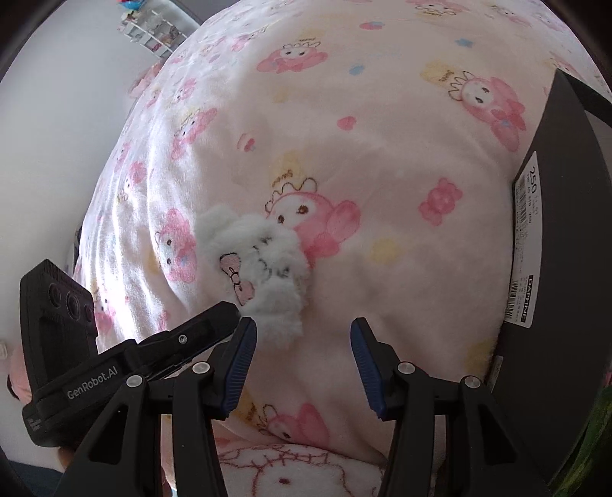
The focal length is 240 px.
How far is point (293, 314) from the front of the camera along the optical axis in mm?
154

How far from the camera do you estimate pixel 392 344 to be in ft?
0.413

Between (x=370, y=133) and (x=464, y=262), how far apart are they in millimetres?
111

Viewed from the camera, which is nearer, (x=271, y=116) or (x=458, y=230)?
(x=458, y=230)

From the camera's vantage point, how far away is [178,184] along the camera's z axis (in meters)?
0.234

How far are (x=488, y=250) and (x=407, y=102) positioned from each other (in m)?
0.125

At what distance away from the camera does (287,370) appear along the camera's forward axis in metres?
0.150

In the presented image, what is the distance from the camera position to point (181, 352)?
0.353 feet

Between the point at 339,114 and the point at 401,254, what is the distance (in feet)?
0.401

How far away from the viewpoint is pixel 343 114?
16.2 cm

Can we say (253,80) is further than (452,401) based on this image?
Yes

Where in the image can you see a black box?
[554, 237]

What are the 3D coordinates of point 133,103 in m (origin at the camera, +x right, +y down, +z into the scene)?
(-1.383, -1.292, 1.218)

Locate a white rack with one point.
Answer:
(153, 30)

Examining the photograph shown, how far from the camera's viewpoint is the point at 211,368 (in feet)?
0.242

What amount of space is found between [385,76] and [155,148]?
1.090ft

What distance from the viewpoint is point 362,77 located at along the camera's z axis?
0.159 meters

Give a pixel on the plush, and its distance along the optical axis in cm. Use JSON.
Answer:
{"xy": [260, 260], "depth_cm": 16.1}

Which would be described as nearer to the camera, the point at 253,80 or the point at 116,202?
the point at 253,80

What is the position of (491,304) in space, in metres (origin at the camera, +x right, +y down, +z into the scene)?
(0.112, 0.025, 0.106)
